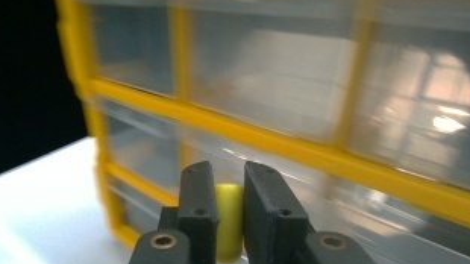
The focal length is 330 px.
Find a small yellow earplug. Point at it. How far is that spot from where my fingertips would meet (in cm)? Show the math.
Where the fingertips would meet: at (224, 193), depth ≈ 11.2 cm
Small yellow earplug: at (228, 191), depth ≈ 10.7 cm
Ahead = object depth - fingertip depth = 10.7 - 11.2 = -0.5 cm
Right of the fingertips ≈ 0.1 cm
Down from the fingertips ≈ -0.1 cm
Straight-line distance = √(ahead² + right² + down²) = √((-0.5)² + 0.1² + (-0.1)²) = 0.5 cm
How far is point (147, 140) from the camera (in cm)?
30.7
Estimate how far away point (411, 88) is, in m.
0.15
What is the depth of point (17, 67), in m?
1.04
